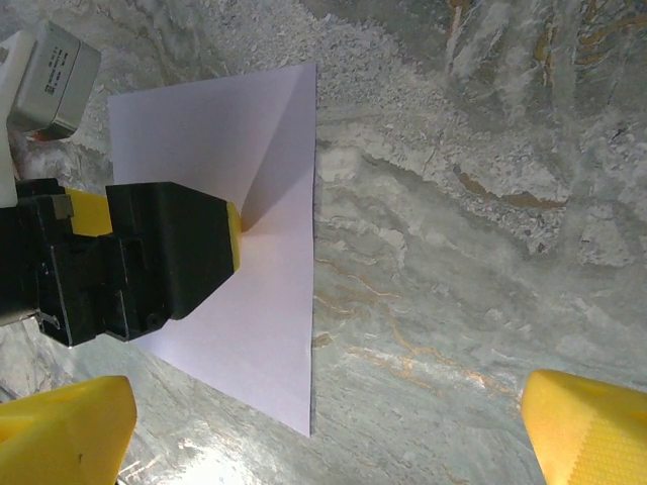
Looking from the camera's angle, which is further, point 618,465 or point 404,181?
point 404,181

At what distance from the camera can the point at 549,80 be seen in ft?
0.424

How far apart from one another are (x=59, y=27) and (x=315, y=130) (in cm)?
11.6

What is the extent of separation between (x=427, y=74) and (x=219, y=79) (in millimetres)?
123

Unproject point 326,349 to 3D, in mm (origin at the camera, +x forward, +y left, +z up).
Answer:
(205, -1, -55)

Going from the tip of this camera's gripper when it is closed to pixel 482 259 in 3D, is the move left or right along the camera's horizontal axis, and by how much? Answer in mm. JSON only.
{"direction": "right", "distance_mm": 59}

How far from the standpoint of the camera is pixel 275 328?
22.5 cm

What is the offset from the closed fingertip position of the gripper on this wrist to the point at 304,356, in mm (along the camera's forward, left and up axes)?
(121, 12, -26)

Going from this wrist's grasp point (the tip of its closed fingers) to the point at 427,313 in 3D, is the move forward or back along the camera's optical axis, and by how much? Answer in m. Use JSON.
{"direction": "forward", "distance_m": 0.074}

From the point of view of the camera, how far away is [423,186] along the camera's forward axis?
0.527 ft

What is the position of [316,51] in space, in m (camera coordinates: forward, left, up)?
(0.180, 0.004, 0.088)

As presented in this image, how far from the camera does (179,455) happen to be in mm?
313

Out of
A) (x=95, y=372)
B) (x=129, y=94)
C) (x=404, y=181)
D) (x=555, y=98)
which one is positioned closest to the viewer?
(x=555, y=98)

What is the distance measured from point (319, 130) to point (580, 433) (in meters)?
0.152

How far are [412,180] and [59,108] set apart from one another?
6.00 inches

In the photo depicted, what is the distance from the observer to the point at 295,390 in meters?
0.222

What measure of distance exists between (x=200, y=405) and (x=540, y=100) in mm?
276

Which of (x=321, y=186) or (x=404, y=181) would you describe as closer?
(x=404, y=181)

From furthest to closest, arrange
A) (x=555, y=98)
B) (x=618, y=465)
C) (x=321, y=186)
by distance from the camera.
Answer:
(x=321, y=186) > (x=555, y=98) > (x=618, y=465)

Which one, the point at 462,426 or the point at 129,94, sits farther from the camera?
the point at 129,94

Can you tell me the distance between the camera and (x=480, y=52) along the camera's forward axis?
140 millimetres

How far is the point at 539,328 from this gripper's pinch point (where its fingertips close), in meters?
0.091

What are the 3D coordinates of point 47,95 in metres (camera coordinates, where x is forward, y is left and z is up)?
(0.163, 0.116, 0.061)

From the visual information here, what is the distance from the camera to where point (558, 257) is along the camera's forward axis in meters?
0.135

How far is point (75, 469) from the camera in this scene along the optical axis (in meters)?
0.074

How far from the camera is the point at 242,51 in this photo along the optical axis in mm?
208

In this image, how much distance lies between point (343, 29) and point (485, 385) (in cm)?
16.1
